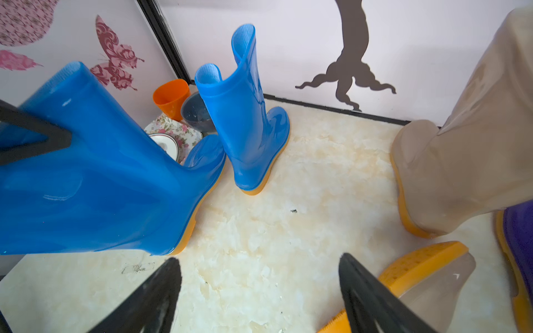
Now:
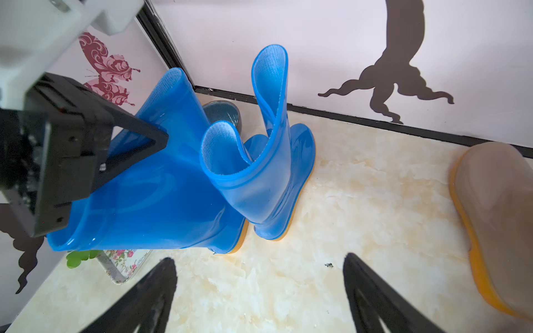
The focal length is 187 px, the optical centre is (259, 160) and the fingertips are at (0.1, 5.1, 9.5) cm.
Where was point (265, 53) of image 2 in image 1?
[241, 30]
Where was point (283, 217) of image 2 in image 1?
[257, 171]
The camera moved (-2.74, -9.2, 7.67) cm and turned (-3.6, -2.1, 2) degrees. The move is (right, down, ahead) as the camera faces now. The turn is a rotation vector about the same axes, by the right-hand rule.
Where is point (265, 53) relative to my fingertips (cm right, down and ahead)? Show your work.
Match in image 1: (241, 30)
Lens distortion: small, but non-square pixels can throw off triangulation
Depth ≈ 16.6 cm
Right of the camera ≈ 0.6 cm
Down from the camera ≈ -8.8 cm
Offset = (right, down, depth) - fingertips = (0.6, -8.8, 16.6) - (0.1, 5.1, 9.5) = (0.5, -13.9, 7.1) cm
Between the fingers? no
